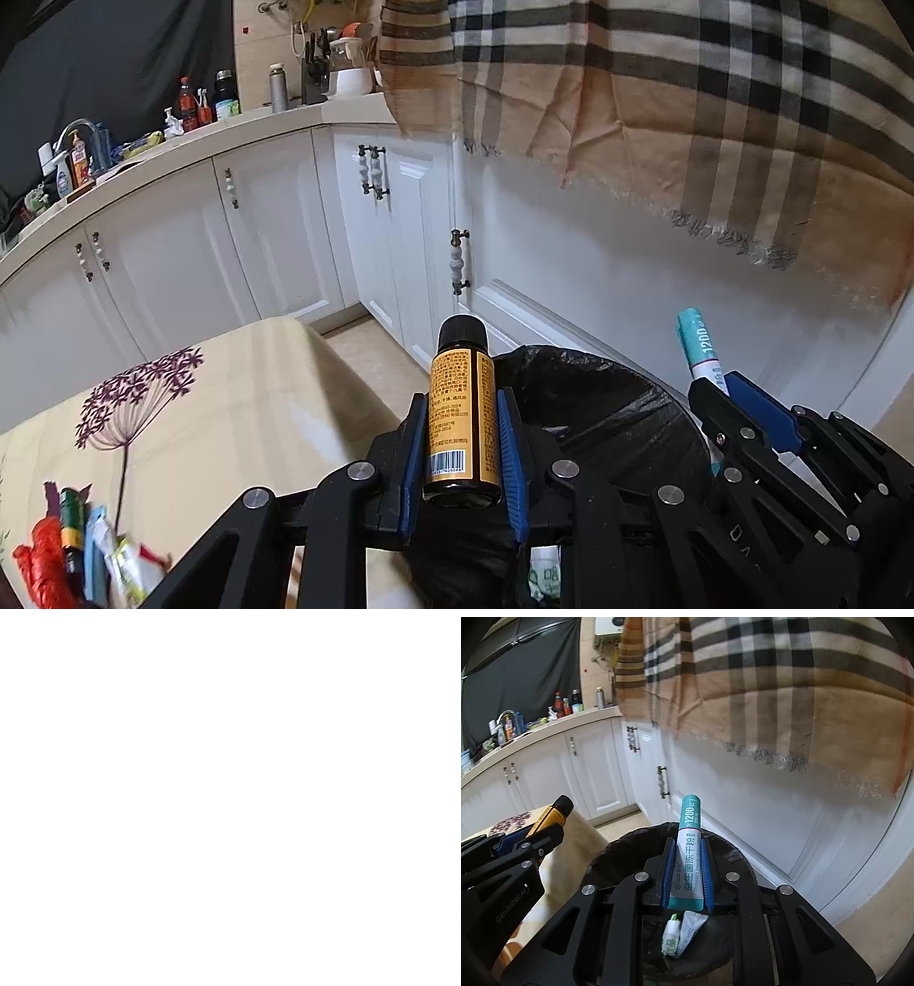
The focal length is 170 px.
i need the depth for the black-lined bin seen at column 620, row 853
1: 57.7 inches 2: 5.5 inches 3: 26.3 inches 4: 12.0 inches
-> 4
i need the depth for the surface at column 828, row 843
1: 6.9 inches 2: 14.1 inches
-> 1
i need the depth for the surface at column 702, row 803
1: 24.1 inches 2: 12.1 inches 3: 34.2 inches 4: 17.1 inches
-> 4
i need the depth for the surface at column 776, row 792
1: 22.8 inches 2: 14.6 inches 3: 9.3 inches
-> 3
i need the depth for the surface at column 577, row 870
1: 9.2 inches 2: 14.1 inches 3: 6.0 inches
-> 1
i need the depth for the surface at column 712, row 859
1: 3.7 inches 2: 7.6 inches 3: 15.6 inches 4: 1.8 inches
-> 1
Estimate depth: the surface at column 725, row 673.
1: 12.3 inches 2: 6.6 inches 3: 22.8 inches 4: 42.6 inches
-> 2
Between the surface at column 702, row 803 and the black-lined bin seen at column 620, row 853, how far is it?
1: 16.1 inches 2: 5.0 inches 3: 9.0 inches 4: 2.8 inches
-> 3
